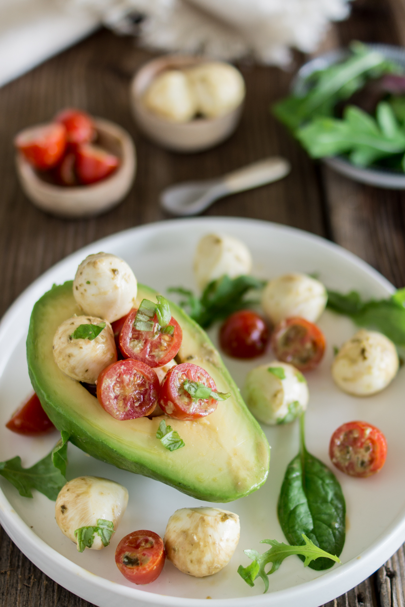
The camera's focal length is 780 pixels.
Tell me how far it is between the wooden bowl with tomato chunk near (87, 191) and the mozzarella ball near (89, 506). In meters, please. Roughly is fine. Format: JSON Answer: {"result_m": 0.22}
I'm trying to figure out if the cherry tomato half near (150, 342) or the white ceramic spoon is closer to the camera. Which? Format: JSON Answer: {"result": "cherry tomato half"}
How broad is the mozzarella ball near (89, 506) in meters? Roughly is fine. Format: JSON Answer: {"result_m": 0.03}
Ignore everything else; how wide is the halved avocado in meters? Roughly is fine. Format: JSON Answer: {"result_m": 0.06}
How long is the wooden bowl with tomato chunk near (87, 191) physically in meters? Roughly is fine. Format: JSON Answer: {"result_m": 0.07}
